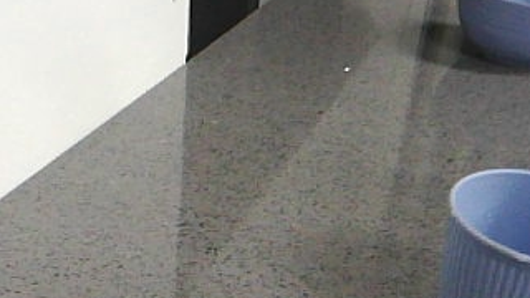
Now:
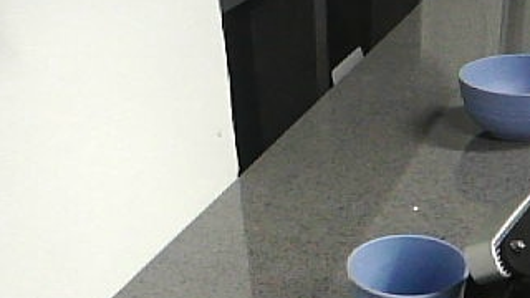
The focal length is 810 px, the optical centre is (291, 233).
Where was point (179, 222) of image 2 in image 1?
[116, 101]
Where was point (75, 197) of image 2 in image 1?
out of view
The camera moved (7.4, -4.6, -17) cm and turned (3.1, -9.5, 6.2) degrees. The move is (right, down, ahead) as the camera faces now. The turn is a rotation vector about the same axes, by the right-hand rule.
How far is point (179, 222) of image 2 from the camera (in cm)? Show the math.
In image 1: (116, 101)
Lens distortion: small
Corrected for the turn = (116, 101) rotated by (-3.1, 9.5, -6.2) degrees = (243, 160)
Shift in x = 243 − 179 = 64 px
Pixels from centre = 243 − 291 = -48 px
Depth = (focal length × move right − pixels from centre × move ahead) ÷ shift = (810 × 7.4 − (-48) × (-17)) ÷ 64 = (5994 − 816) ÷ 64 = 5178 ÷ 64 = 80.9 cm
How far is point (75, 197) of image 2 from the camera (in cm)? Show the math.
In image 1: out of view, so can't triangulate
Estimated depth ≈ 65.6 cm
